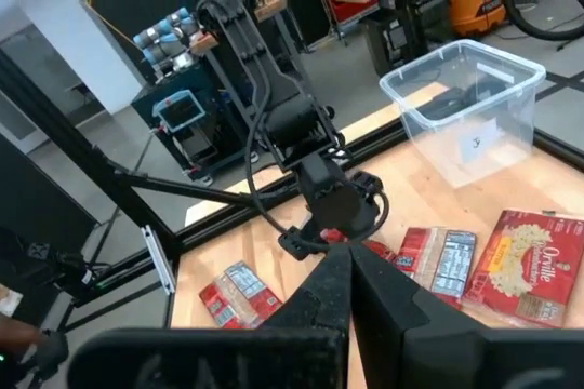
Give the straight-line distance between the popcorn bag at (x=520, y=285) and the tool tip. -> About 39.6 centimetres.
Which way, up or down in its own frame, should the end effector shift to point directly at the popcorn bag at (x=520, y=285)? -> Down.
